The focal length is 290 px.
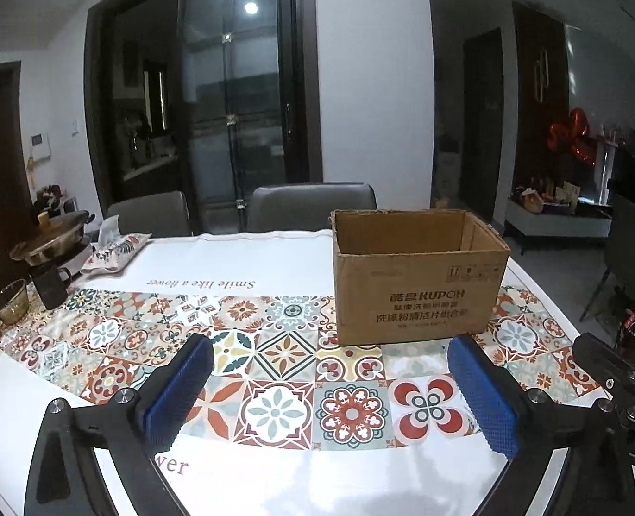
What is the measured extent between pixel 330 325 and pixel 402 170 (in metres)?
1.201

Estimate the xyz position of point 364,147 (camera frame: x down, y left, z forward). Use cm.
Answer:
(-56.2, -23.7, 136.0)

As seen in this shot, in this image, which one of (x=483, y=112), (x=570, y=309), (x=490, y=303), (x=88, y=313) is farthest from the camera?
(x=483, y=112)

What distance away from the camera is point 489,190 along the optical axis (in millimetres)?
2576

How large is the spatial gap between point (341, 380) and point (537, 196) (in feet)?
7.789

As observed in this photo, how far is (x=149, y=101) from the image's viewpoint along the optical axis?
248.9 cm

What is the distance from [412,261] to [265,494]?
0.303 m

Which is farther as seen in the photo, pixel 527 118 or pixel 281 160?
pixel 527 118

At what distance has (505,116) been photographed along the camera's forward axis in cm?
201.4

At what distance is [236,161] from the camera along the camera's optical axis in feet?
5.025

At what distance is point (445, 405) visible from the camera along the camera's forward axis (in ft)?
0.933

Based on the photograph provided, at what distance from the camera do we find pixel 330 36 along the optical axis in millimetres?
1085

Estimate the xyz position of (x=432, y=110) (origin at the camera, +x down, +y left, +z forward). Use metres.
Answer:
(-0.762, -0.583, 1.236)

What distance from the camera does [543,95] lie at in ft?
5.148

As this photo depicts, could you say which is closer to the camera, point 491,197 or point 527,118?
point 527,118

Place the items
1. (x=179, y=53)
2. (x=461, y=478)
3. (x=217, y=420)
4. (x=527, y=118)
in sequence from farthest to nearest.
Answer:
(x=527, y=118), (x=179, y=53), (x=217, y=420), (x=461, y=478)

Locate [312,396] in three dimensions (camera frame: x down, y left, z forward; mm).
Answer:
(169, 8, 321)

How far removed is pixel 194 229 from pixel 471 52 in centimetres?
344.6

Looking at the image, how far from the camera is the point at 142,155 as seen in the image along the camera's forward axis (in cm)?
259.0

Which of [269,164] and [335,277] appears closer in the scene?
[335,277]

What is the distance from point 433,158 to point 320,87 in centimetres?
69.3

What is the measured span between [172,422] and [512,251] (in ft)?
8.553

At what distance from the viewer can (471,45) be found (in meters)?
2.251
